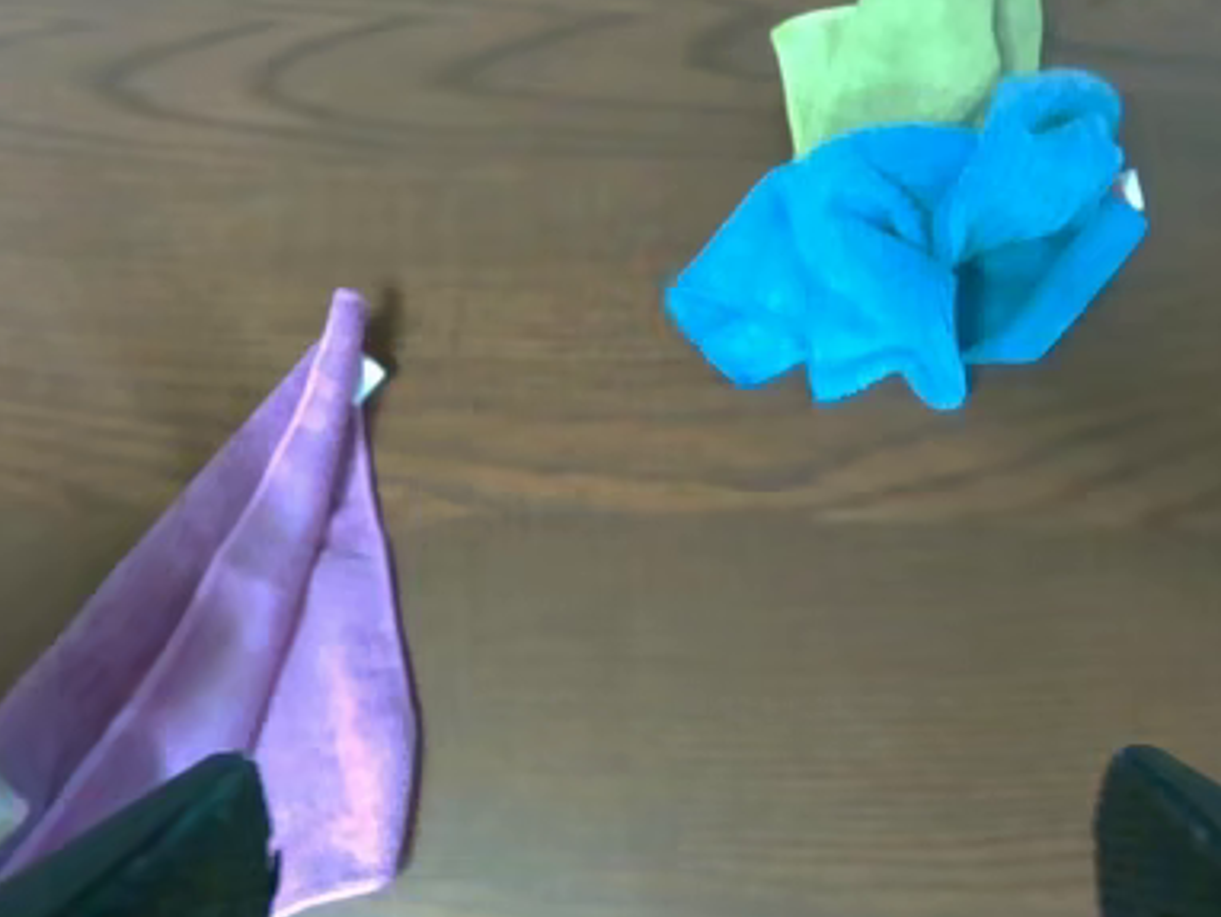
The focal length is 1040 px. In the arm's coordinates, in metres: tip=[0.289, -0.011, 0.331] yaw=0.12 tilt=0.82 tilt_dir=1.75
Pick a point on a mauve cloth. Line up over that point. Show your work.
Mauve cloth: pixel (225, 650)
Where the gripper would land: (725, 864)
Gap right in the image ≈ -0.214 m
Gap up in the image ≈ 0.085 m
Image right, in the arm's axes = (cos(yaw), sin(yaw)) = (cos(0.12), sin(0.12)) = (0.993, 0.120)
Image up, in the arm's axes = (-sin(yaw), cos(yaw)) = (-0.120, 0.993)
Move = gap right × image right + gap up × image up = -0.214 × (0.993, 0.120) + 0.085 × (-0.120, 0.993) = (-0.223, 0.059) m
New position = tip + move = (0.289, -0.011) + (-0.223, 0.059) = (0.066, 0.048) m
Distance to move = √((-0.223)² + 0.059²) = 0.231 m
Lined up already (within 0.02 m)? 0.231 ≥ 0.02, so no
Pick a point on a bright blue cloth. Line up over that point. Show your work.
Bright blue cloth: pixel (915, 250)
Where the gripper would land: (725, 864)
Gap right in the image ≈ 0.084 m
Gap up in the image ≈ 0.240 m
Image right, in the arm's axes = (cos(yaw), sin(yaw)) = (cos(0.12), sin(0.12)) = (0.993, 0.120)
Image up, in the arm's axes = (-sin(yaw), cos(yaw)) = (-0.120, 0.993)
Move = gap right × image right + gap up × image up = 0.084 × (0.993, 0.120) + 0.240 × (-0.120, 0.993) = (0.055, 0.248) m
New position = tip + move = (0.289, -0.011) + (0.055, 0.248) = (0.344, 0.237) m
Distance to move = √(0.055² + 0.248²) = 0.254 m
Lined up already (within 0.02 m)? 0.254 ≥ 0.02, so no
